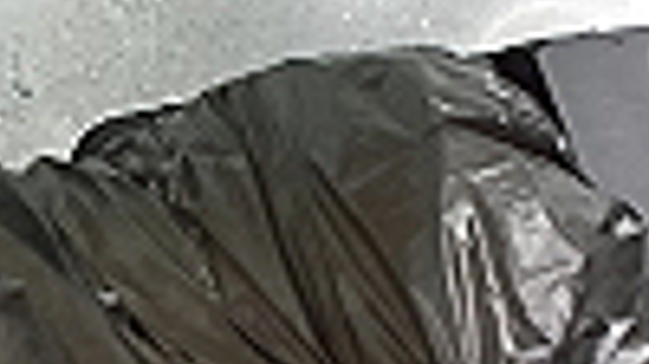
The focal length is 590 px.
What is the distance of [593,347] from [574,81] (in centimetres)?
47.8

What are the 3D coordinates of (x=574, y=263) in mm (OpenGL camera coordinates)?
(58, -19, -138)

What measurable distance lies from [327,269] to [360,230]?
12mm

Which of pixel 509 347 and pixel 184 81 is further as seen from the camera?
pixel 184 81

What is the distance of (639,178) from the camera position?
0.554 meters

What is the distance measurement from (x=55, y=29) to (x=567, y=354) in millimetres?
744

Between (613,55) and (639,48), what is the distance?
3.1 centimetres

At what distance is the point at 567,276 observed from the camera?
0.473ft

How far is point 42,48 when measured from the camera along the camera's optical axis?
0.721 metres

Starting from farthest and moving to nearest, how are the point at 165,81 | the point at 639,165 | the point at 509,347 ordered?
the point at 165,81
the point at 639,165
the point at 509,347

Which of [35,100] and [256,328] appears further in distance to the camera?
[35,100]

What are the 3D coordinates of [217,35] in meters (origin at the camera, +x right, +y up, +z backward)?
(-0.144, 0.195, -0.785)

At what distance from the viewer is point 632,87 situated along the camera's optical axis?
57.9cm

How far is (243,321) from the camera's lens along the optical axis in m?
0.149

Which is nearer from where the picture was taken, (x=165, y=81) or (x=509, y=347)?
(x=509, y=347)

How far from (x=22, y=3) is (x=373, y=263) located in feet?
2.432

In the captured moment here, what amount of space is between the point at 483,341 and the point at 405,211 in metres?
0.035

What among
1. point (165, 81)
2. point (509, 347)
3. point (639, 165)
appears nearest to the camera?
point (509, 347)

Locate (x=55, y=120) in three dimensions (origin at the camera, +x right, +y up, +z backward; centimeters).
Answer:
(-33.3, 7.6, -71.8)

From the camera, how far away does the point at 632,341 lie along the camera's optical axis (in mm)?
151

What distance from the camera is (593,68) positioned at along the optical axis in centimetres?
57.6

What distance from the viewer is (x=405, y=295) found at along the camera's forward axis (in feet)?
0.453

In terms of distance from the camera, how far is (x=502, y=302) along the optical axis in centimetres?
12.9
